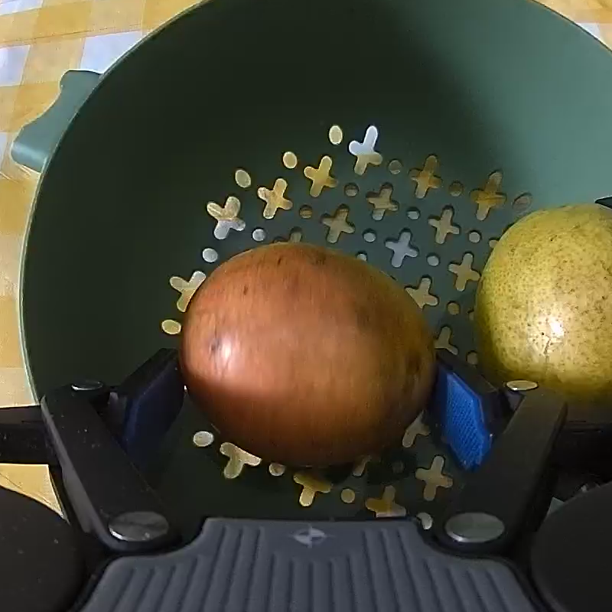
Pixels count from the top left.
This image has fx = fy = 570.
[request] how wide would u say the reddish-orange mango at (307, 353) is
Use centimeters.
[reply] I'd say 6 cm.
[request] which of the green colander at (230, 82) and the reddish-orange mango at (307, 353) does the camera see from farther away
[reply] The green colander sits farther back.
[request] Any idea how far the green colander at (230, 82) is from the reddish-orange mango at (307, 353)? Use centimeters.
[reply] The distance is about 10 cm.
